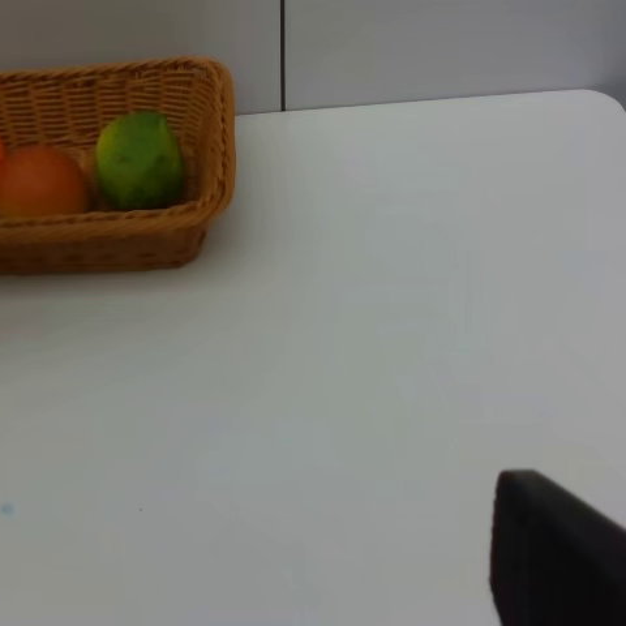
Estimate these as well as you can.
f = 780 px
> Does the end effector need a leftward or rightward shift to align with the green fruit at pixel (137, 159)?
left
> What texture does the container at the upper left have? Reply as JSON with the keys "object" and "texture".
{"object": "container", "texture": "woven"}
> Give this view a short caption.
Fruit at a white table's edge
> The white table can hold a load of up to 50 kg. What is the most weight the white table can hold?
The white table can hold up to 50 kg.
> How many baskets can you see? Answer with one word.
One
